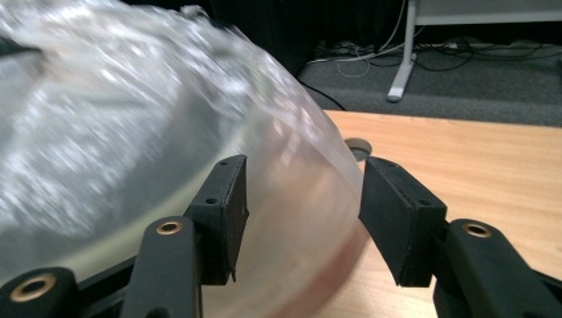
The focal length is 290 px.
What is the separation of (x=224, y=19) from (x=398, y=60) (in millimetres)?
1028

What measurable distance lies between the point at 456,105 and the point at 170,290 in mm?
1541

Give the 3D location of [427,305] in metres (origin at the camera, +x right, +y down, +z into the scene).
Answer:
(0.125, 0.125, 0.243)

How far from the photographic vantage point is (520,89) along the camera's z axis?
1.30m

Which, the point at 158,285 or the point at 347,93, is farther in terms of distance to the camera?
the point at 347,93

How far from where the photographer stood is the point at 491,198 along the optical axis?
29.9cm

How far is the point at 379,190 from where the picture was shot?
86 millimetres

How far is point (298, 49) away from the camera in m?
1.73

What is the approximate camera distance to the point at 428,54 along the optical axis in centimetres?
168.2

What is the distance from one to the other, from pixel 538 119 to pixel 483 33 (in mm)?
729

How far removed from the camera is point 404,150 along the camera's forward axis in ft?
1.23

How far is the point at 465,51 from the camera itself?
5.330 ft

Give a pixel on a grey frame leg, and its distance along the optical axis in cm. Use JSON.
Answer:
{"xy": [408, 45], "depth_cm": 153.9}

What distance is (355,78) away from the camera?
1667 mm

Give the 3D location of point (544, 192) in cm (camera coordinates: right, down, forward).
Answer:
(26.8, 3.5, 29.1)

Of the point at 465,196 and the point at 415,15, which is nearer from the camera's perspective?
the point at 465,196

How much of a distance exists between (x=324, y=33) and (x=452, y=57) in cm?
82.0

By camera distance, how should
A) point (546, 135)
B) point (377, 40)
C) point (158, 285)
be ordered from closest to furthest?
1. point (158, 285)
2. point (546, 135)
3. point (377, 40)
